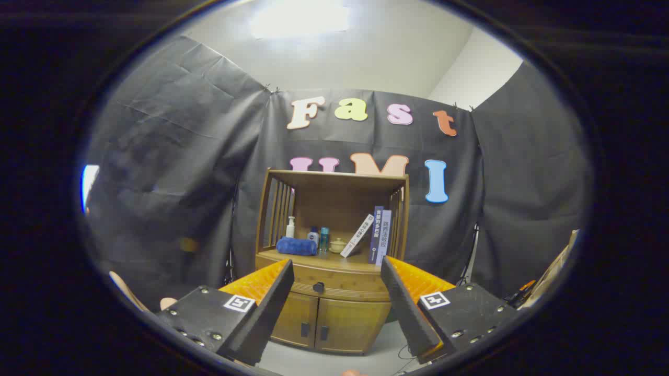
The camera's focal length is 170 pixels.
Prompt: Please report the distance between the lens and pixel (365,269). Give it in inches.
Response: 22.1 in

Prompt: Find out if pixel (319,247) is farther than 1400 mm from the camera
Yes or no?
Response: No

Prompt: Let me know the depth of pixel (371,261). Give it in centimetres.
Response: 63.2 cm

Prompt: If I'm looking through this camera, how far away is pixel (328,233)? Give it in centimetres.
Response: 83.8 cm

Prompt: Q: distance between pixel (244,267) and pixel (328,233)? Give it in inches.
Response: 24.4 in

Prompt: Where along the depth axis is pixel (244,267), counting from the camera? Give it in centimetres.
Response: 86.3 cm

